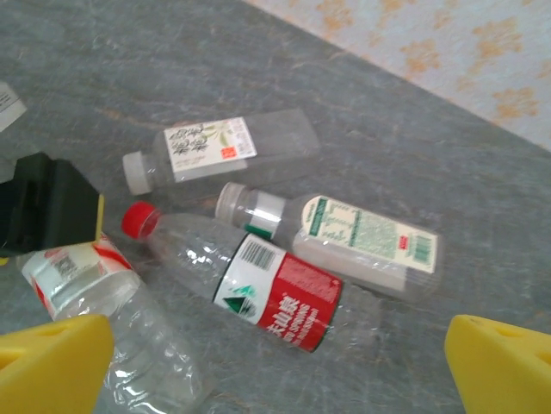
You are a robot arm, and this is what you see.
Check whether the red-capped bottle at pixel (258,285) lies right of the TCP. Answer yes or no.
No
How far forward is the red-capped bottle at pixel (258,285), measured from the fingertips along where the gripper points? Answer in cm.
13.7
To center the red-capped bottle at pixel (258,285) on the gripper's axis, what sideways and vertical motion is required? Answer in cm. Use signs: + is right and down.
(-1.6, 9.7)
